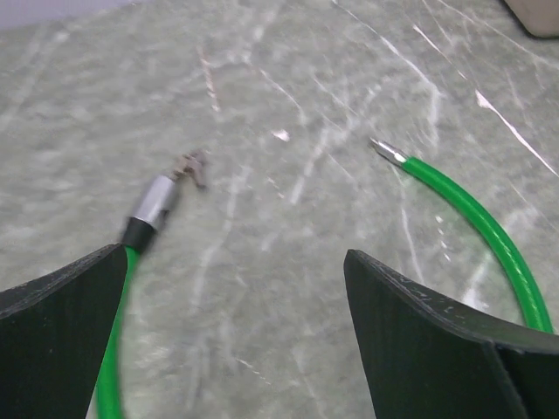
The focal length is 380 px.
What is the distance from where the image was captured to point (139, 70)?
37.0 cm

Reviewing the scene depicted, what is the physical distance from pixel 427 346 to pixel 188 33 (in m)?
0.411

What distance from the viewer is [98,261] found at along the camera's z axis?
0.390ft

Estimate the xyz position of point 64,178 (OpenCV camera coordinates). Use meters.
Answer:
(-0.175, -0.025, 0.292)

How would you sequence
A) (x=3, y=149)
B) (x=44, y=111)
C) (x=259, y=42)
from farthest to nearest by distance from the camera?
(x=259, y=42) > (x=44, y=111) > (x=3, y=149)

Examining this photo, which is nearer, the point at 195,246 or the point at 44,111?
the point at 195,246

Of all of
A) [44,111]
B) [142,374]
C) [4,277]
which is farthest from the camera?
[44,111]

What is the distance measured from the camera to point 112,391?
20.1cm

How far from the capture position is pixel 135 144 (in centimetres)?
31.2

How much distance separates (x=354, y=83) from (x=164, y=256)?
23.2 cm

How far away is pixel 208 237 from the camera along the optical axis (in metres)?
0.261

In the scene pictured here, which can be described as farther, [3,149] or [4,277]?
[3,149]

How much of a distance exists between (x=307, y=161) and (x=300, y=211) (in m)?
0.048

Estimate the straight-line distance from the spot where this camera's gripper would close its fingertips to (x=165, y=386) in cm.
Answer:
11.1

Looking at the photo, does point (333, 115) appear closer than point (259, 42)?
Yes

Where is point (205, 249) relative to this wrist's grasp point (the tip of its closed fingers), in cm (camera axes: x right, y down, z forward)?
(-3.3, 0.9, 10.8)

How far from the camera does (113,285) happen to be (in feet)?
0.434

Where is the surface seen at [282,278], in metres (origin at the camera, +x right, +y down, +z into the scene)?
(0.001, 0.044, 0.245)

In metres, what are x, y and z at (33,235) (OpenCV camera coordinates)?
(-0.181, 0.019, 0.262)

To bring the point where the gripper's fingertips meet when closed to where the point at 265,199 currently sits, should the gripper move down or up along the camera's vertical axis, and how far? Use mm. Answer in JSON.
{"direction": "up", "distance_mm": 26}

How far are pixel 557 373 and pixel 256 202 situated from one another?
0.771ft

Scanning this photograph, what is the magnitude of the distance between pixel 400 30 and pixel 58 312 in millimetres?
416

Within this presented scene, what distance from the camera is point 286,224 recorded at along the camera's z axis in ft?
0.879

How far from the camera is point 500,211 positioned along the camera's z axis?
0.275m

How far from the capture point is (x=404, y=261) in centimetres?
25.2

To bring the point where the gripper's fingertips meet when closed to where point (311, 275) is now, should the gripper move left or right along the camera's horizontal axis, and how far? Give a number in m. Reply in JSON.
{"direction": "right", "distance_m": 0.038}

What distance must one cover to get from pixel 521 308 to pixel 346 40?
0.292 meters
